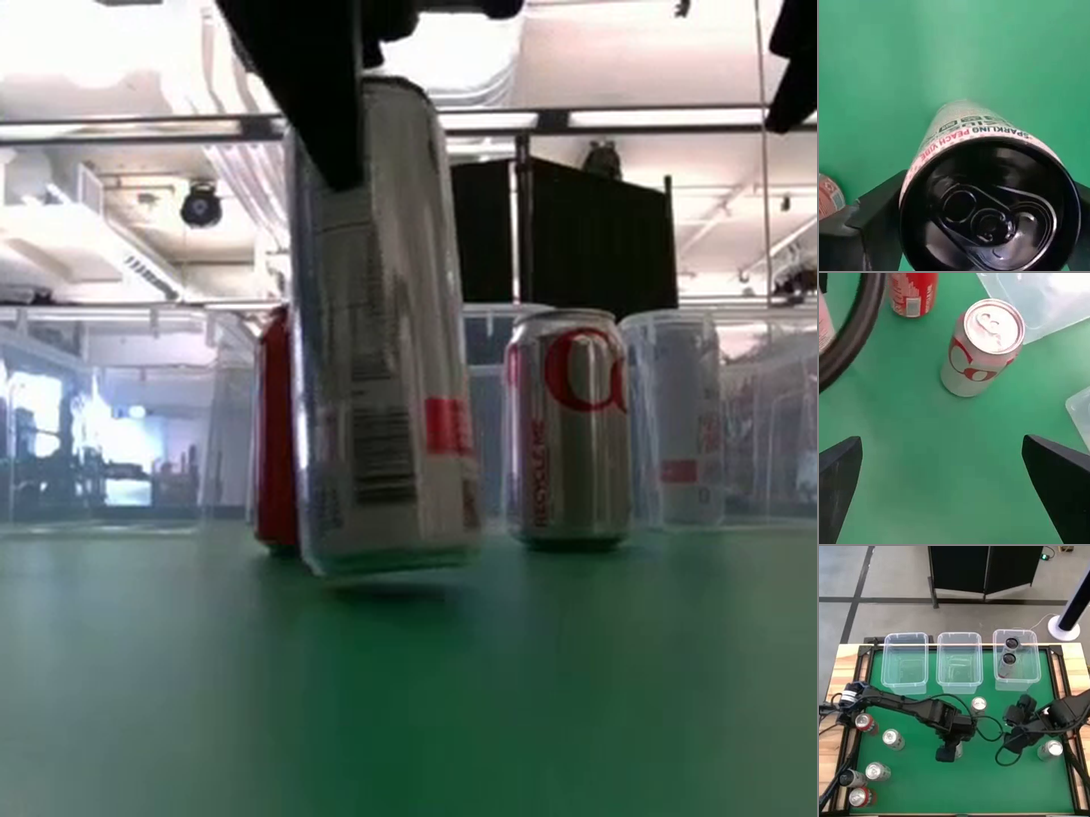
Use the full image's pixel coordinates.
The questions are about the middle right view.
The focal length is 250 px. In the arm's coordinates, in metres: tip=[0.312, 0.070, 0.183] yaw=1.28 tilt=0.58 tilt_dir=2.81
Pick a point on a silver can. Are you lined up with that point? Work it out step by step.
Silver can: at (978, 347)
Going straight down, the gripper lands at: (931, 459)
Gap right in the picture ≈ 0.036 m
Gap up in the picture ≈ 0.091 m
Picture right, in the arm's axes = (cos(yaw), sin(yaw)) = (cos(1.28), sin(1.28)) = (0.287, 0.958)
Picture up, in the arm's axes = (-sin(yaw), cos(yaw)) = (-0.958, 0.287)
Move = gap right × picture right + gap up × picture up = 0.036 × (0.287, 0.958) + 0.091 × (-0.958, 0.287) = (-0.077, 0.061) m
Target = tip + move = (0.312, 0.070) + (-0.077, 0.061) = (0.235, 0.131) m
Length of the move = √((-0.077)² + 0.061²) = 0.098 m
Lined up (within 0.02 m)? 0.098 ≥ 0.02, so no
